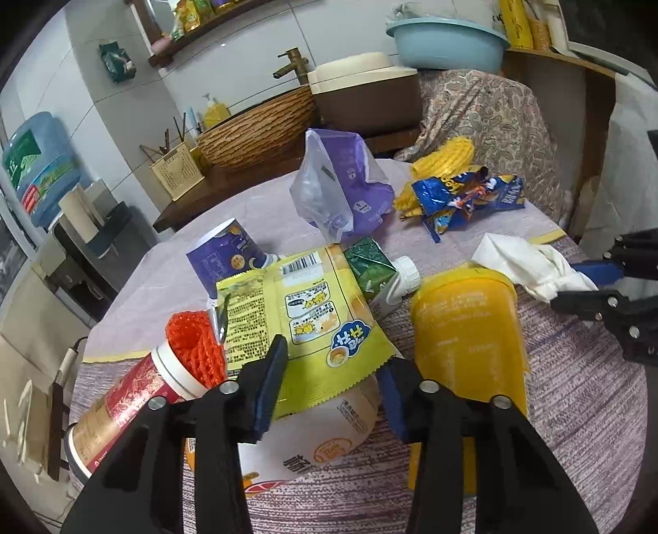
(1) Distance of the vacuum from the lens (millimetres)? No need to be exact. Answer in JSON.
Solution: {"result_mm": null}
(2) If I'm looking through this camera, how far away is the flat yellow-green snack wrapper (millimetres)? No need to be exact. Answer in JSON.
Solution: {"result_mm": 151}
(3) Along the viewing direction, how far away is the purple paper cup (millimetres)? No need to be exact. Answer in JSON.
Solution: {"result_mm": 214}
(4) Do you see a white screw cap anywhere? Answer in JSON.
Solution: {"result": true}
